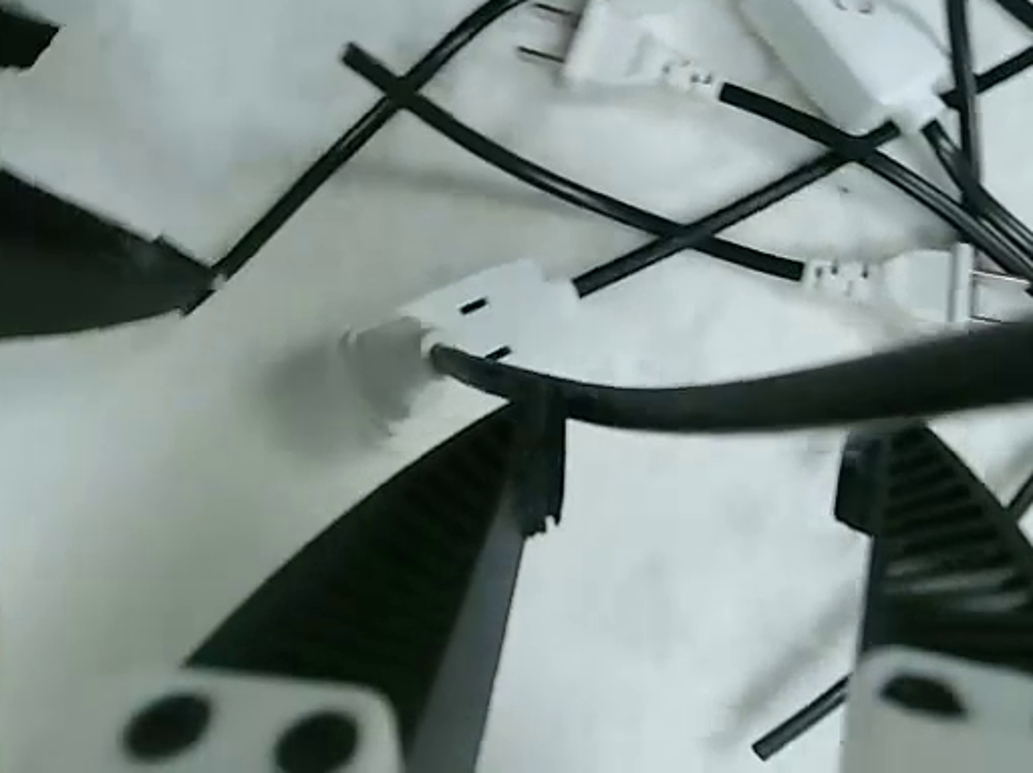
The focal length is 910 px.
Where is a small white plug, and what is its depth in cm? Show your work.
Pixel: (921, 284)
Edges: (842, 297), (1016, 278)
Span in pixels = sqrt((1016 - 842)^2 + (297 - 278)^2) = 175 px
True span: about 4.2 cm
Distance from the camera = focal length * true span / span in pixels = 910 * 4.2 / 175 = 21.8 cm
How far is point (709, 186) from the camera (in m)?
0.230
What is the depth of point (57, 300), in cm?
14.2
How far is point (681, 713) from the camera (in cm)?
20.5
